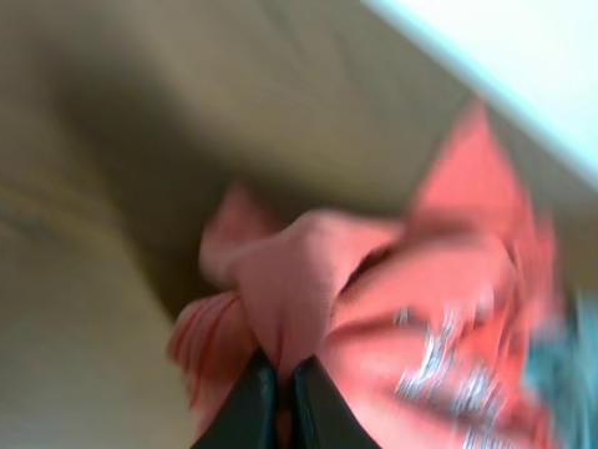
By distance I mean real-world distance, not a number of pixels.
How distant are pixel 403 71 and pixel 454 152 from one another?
118 mm

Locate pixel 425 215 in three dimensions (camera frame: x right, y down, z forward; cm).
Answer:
(13.5, -1.0, 44.0)

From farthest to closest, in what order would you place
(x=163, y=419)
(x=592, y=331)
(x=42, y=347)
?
1. (x=592, y=331)
2. (x=163, y=419)
3. (x=42, y=347)

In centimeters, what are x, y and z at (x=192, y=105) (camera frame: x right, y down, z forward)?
(-7.9, -8.8, 29.7)

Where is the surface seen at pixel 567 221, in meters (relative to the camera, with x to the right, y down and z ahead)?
(0.438, -0.005, 0.674)

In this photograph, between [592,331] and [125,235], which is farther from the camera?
[592,331]

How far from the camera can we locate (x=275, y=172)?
1.088 feet

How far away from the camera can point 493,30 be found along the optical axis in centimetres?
46.7

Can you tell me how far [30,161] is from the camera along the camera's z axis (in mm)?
224

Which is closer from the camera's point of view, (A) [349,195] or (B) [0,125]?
(B) [0,125]

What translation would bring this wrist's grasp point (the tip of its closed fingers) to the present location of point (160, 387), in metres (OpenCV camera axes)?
(-0.080, 0.064, 0.146)

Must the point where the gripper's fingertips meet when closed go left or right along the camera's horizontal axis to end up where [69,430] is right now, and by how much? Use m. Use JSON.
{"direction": "left", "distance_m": 0.117}

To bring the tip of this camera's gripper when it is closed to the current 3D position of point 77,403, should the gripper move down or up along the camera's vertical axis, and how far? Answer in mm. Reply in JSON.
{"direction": "down", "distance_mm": 63}

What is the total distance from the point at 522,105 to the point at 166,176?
0.528m

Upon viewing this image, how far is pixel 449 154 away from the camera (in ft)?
1.643

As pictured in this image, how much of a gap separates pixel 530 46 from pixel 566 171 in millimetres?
323

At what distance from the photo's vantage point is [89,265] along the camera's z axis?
0.757 feet

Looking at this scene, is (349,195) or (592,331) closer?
(349,195)

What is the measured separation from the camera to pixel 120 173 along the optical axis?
9.98 inches

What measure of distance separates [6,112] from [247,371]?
0.229 meters

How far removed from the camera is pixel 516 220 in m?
0.569

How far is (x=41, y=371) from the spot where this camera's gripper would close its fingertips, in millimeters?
177

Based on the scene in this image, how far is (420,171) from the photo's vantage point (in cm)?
45.7

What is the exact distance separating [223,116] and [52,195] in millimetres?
137

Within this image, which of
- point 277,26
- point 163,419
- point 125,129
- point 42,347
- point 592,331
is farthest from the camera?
point 592,331

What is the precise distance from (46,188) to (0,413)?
0.119 m

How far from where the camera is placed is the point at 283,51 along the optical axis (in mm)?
367
